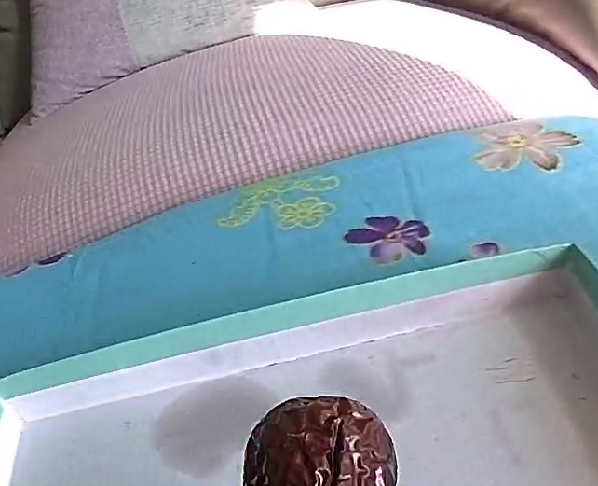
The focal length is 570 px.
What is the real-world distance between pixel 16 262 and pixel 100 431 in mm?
247

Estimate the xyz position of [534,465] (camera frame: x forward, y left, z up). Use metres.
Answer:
(0.190, -0.089, -0.080)

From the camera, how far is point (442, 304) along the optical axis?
253 mm

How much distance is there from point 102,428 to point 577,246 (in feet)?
0.777

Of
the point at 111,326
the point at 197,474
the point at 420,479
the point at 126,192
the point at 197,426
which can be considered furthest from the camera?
the point at 126,192

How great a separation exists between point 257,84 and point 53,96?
34.4 cm

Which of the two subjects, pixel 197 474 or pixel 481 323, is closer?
pixel 197 474

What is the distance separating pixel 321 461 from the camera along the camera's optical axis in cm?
10.6

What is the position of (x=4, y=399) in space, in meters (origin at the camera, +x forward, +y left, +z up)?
(0.252, 0.150, -0.072)

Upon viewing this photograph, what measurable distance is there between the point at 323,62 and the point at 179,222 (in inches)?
10.40

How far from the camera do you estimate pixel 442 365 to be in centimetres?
23.9

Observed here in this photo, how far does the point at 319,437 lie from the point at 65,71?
74.4 cm

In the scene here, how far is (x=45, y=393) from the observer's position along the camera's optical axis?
0.839 feet

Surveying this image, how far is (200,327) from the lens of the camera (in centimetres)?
25.3

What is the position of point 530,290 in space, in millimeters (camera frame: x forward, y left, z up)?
(250, -108, -19)

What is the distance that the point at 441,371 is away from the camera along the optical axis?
9.29 inches

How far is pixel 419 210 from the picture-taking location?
340 millimetres

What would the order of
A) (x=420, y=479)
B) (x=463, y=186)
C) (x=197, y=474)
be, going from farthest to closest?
1. (x=463, y=186)
2. (x=197, y=474)
3. (x=420, y=479)

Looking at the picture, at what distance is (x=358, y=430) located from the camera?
11.3cm

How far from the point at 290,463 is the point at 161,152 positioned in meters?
0.423

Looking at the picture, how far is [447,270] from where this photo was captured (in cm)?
24.7

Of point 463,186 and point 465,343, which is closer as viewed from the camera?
point 465,343

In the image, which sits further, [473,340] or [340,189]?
[340,189]
